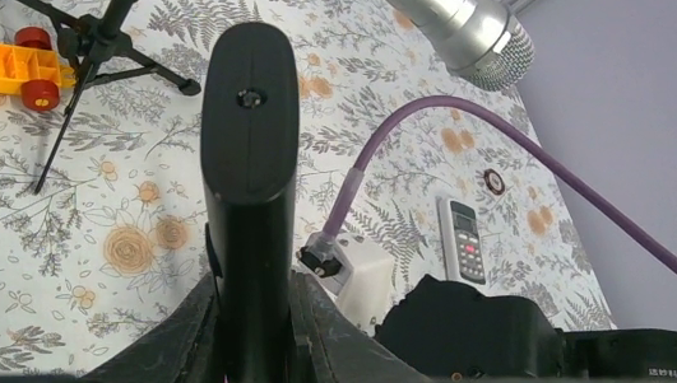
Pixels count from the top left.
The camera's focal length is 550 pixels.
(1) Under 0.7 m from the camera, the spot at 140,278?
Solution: yes
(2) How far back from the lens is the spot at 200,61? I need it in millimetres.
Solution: 541
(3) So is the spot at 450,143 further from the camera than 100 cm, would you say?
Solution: no
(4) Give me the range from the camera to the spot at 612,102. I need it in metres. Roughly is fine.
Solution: 0.90
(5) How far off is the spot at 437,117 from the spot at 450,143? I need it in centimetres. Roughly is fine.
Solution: 4
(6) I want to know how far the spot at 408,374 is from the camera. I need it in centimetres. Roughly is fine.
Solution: 8
